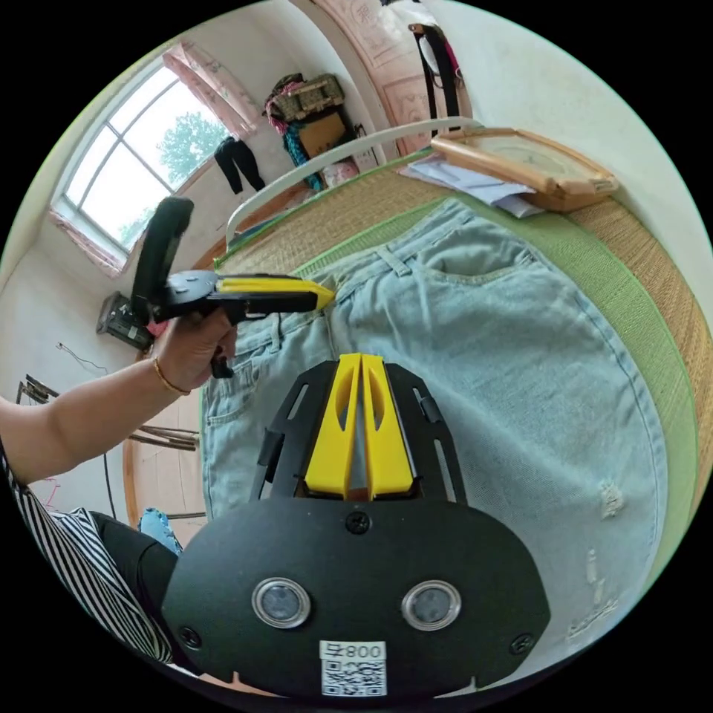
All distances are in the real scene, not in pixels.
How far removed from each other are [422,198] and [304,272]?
0.299 metres

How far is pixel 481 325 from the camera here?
0.198m

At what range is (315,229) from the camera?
16.90 inches

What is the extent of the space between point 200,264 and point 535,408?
12.647ft

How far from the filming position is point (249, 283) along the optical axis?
0.636 feet

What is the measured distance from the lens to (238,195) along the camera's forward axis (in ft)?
6.378

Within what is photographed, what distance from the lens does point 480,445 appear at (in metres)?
0.172

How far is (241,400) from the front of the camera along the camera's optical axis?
0.290 m

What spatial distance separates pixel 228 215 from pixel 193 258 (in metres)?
0.935

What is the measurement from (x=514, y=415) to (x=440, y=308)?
0.139 meters

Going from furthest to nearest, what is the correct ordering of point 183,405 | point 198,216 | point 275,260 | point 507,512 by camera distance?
1. point 198,216
2. point 183,405
3. point 275,260
4. point 507,512

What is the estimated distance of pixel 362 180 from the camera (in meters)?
0.466

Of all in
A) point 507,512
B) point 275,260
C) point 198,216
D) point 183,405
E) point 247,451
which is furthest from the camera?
point 198,216

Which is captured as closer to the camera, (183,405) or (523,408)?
(523,408)

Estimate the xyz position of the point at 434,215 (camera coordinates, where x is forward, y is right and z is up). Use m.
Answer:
(0.279, 0.123, 0.241)

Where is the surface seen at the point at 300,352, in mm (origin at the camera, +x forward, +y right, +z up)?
(279, -81, 14)

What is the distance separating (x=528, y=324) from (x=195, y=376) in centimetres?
37.1

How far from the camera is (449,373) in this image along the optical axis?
20.7 cm

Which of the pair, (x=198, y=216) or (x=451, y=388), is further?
(x=198, y=216)

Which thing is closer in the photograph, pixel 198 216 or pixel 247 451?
pixel 247 451

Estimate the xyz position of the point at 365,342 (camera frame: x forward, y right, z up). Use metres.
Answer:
(0.238, 0.007, 0.023)

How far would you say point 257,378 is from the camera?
28.8 cm

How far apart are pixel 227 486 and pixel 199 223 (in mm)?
3441
